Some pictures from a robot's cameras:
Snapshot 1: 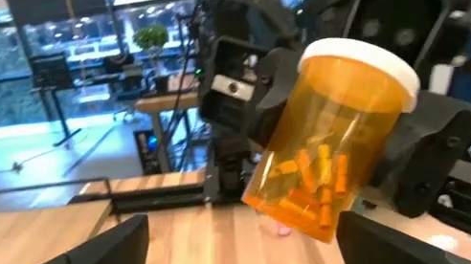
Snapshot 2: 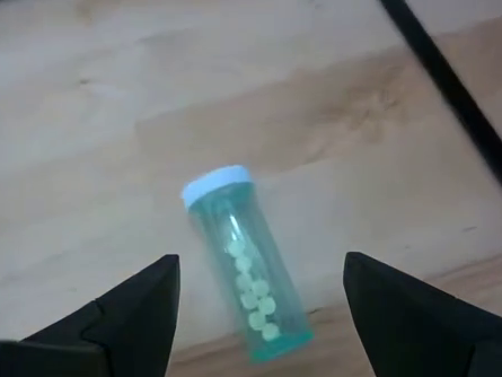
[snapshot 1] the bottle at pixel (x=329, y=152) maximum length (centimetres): 6.9
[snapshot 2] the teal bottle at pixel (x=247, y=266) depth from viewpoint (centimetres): 13.4
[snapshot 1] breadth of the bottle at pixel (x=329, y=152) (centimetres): 3.8
